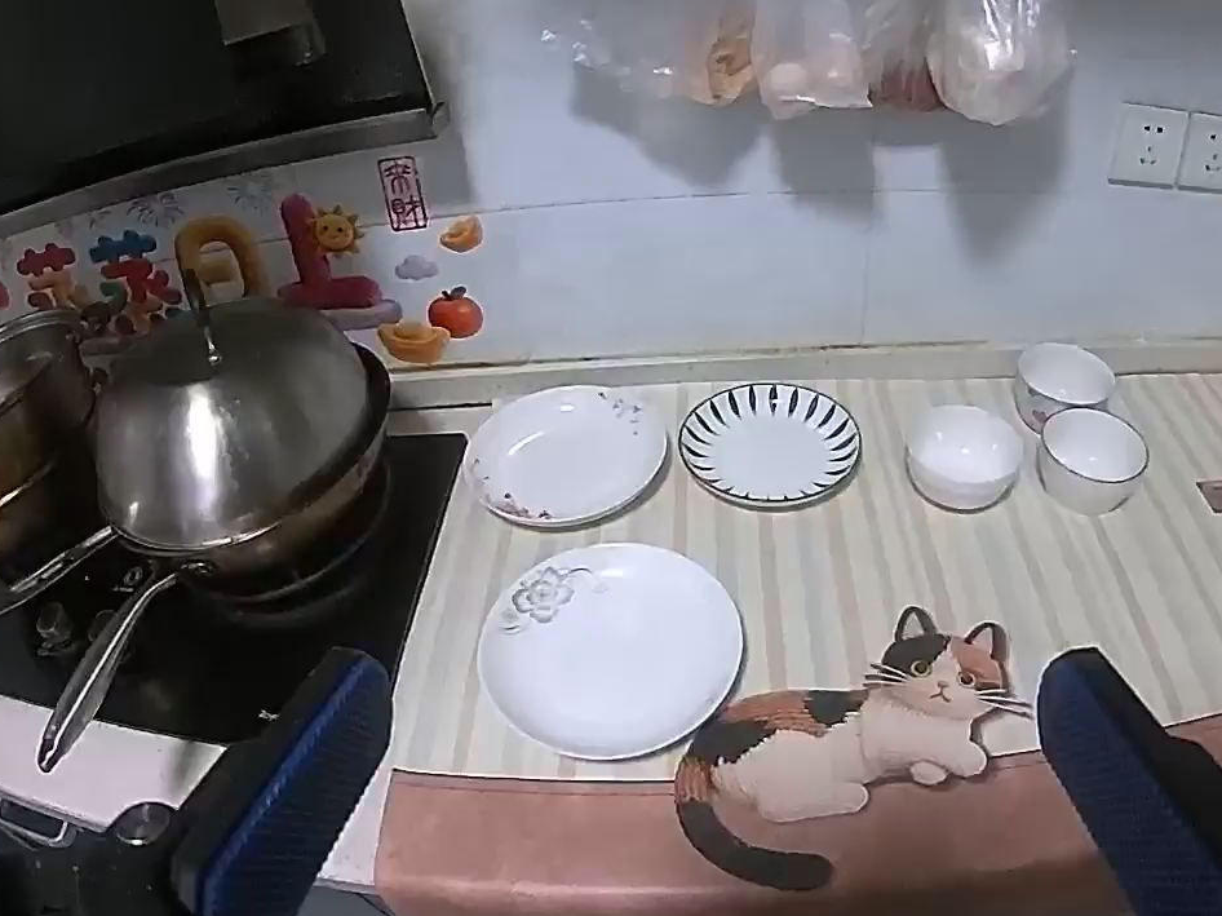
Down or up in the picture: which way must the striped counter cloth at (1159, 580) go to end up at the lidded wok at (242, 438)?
Up.
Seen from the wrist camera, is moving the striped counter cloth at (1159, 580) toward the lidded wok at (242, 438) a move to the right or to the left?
Left.
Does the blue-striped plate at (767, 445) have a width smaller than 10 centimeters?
No.
